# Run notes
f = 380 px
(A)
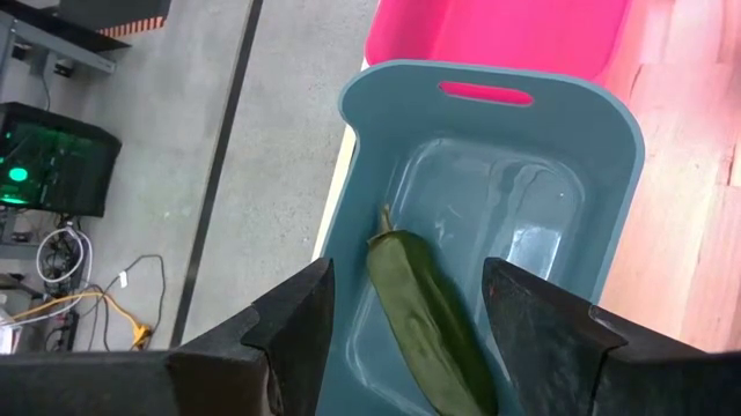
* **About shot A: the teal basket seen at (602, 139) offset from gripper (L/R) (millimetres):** 87 to the right
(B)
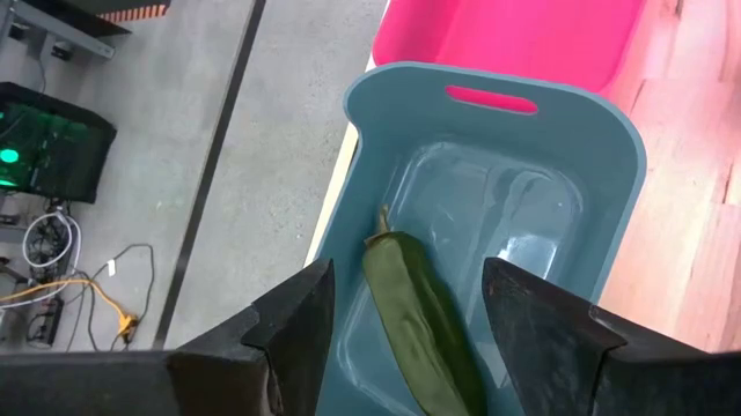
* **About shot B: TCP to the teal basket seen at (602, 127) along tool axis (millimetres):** 57
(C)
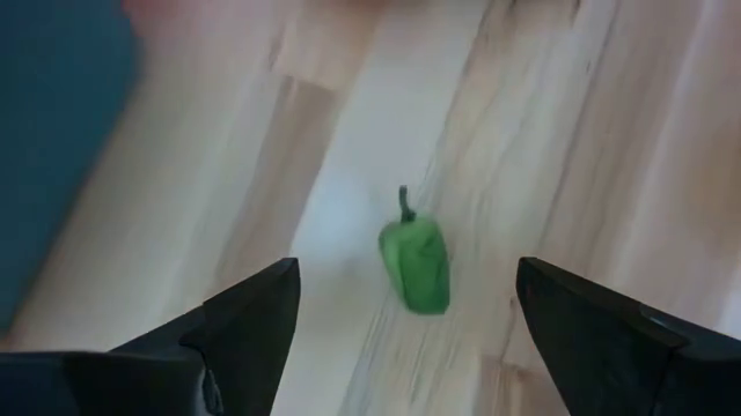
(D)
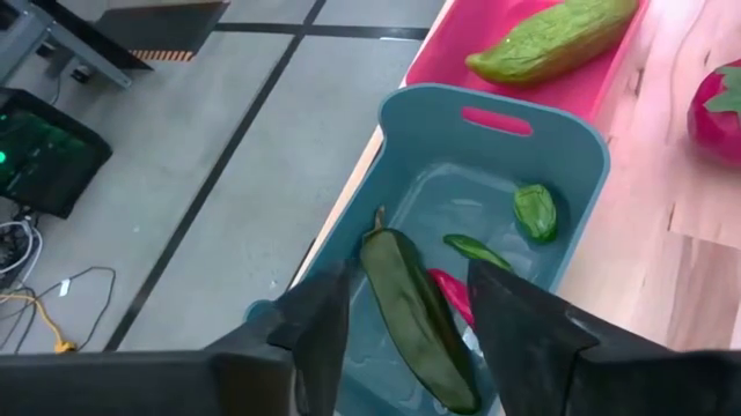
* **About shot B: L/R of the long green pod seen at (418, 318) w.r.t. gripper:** right
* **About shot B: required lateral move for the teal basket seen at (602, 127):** right
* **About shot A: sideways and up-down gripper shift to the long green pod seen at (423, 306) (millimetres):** 17 to the right / 67 down
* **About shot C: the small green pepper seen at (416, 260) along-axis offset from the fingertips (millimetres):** 27
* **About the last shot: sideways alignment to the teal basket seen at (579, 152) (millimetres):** 102 to the right
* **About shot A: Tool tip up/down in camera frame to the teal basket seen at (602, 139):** up
